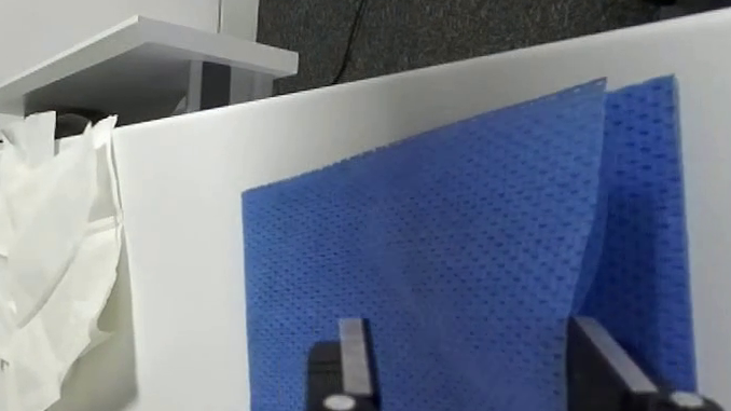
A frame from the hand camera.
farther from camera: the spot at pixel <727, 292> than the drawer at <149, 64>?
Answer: nope
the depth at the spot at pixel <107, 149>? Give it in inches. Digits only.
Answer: 18
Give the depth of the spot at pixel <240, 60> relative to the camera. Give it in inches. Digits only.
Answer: 26
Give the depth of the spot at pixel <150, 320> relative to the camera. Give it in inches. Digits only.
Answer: 16
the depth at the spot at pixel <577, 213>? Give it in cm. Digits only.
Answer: 19
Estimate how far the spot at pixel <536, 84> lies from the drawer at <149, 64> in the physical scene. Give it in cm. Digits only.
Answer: 54
